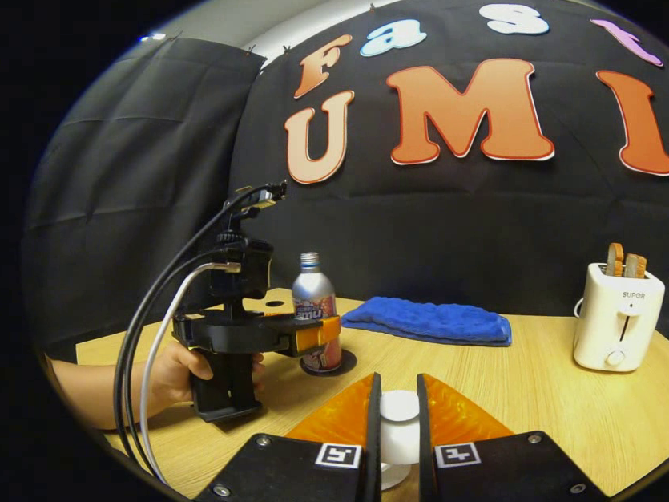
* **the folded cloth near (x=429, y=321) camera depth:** 18in
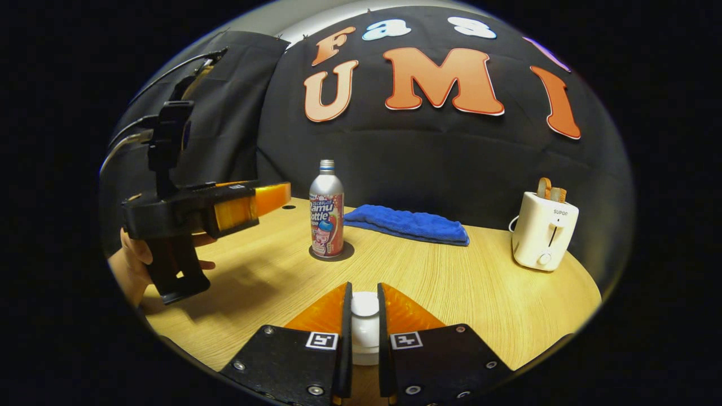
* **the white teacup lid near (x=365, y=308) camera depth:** 4in
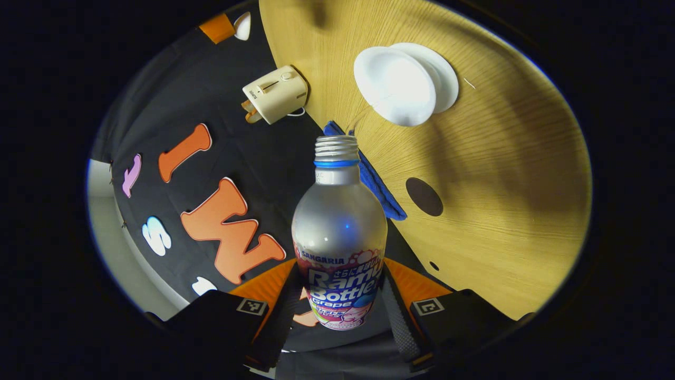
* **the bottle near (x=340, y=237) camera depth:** 3in
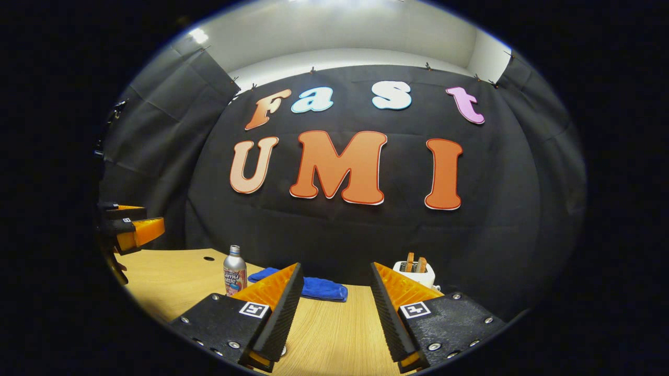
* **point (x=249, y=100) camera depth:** 38in
